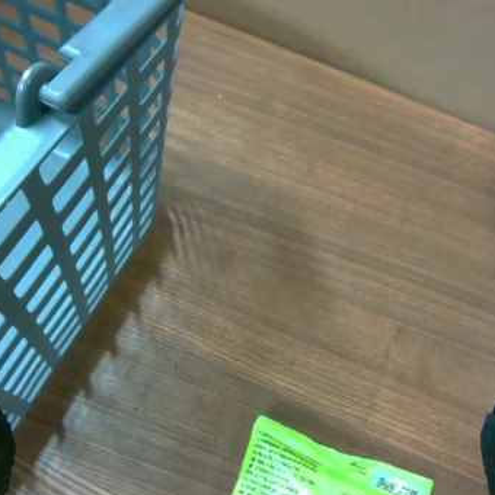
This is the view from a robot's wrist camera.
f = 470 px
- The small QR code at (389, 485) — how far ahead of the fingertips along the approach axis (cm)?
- About 17.4 cm.
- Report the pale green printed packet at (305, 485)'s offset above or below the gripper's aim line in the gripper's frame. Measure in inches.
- It's 8.8 in down in the gripper's frame.
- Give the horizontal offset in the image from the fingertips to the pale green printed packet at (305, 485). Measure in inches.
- 1.6 in to the right.
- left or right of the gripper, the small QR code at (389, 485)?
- right
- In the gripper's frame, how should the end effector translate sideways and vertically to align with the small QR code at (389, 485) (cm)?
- You'd move 10.6 cm to the right and 23.5 cm down.
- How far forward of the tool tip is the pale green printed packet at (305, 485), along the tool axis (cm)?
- I'd say 16.6 cm.
